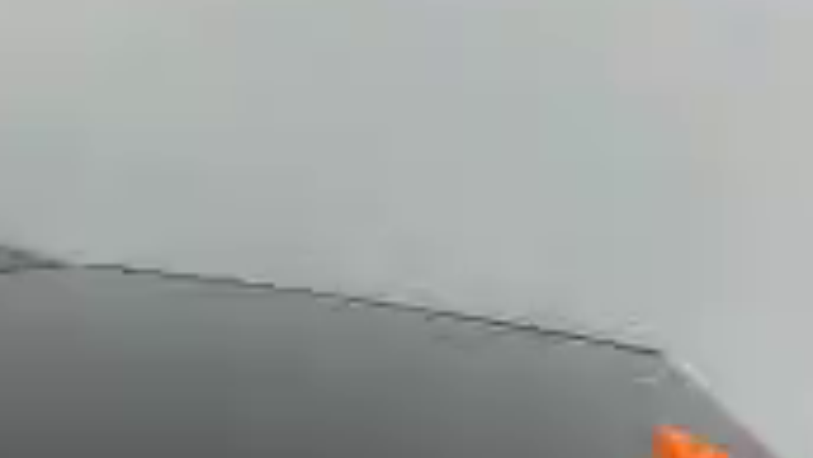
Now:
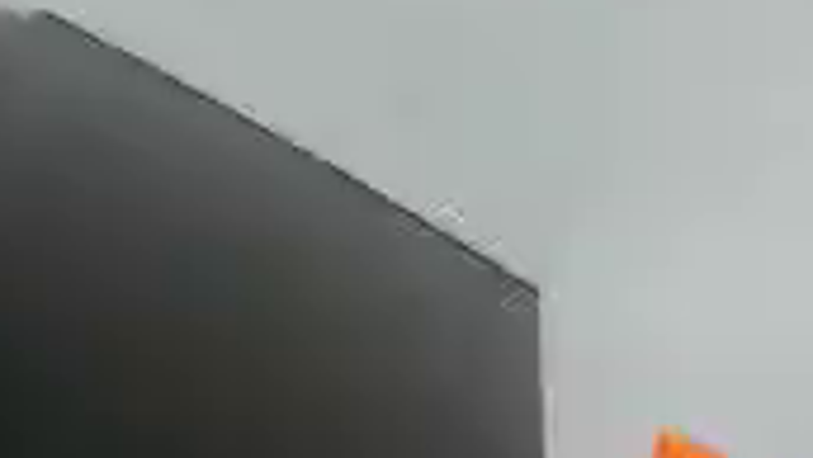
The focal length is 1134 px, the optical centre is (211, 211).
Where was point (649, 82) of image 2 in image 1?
[702, 363]
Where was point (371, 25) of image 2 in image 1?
[420, 294]
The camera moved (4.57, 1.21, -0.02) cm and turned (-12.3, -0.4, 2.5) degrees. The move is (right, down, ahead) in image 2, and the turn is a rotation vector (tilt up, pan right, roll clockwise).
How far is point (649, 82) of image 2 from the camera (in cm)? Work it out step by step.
Match in image 1: (702, 363)
Lens distortion: small
Corrected for the turn = (702, 363) rotated by (12.3, 0.4, -2.5) degrees = (711, 97)
Disparity in x = 711 - 649 = 62 px
Pixels from centre = 711 - 211 = 500 px
Depth = (focal length * move right - pixels from centre * move ahead) / disparity = (1134 * 4.57 - 500 * (-0.02)) / 62 = (5182.38 - (-10)) / 62 = 5192.38 / 62 = 83.7 cm
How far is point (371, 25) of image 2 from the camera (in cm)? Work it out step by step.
Match in image 1: (420, 294)
Lens distortion: small
Corrected for the turn = (420, 294) rotated by (12.3, 0.4, -2.5) degrees = (428, 40)
Disparity in x = 428 - 371 = 57 px
Pixels from centre = 428 - 211 = 217 px
Depth = (focal length * move right - pixels from centre * move ahead) / disparity = (1134 * 4.57 - 217 * (-0.02)) / 57 = (5182.38 - (-4.34)) / 57 = 5186.72 / 57 = 91.0 cm
